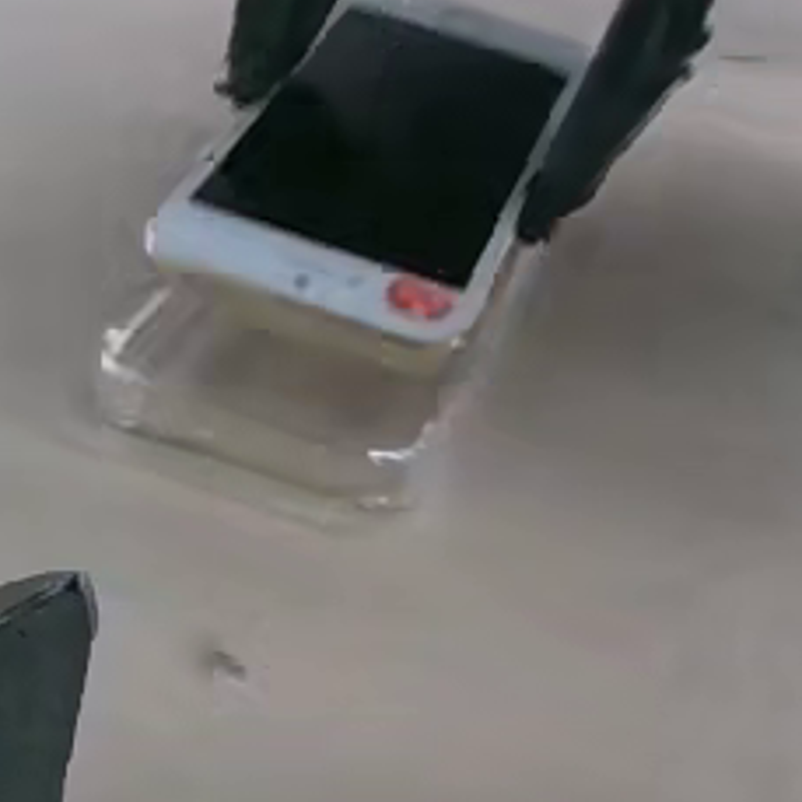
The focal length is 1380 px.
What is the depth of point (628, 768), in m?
0.188
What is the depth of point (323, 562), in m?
0.209
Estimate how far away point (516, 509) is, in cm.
22.5
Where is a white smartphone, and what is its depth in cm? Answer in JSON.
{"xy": [355, 201], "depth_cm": 23.5}
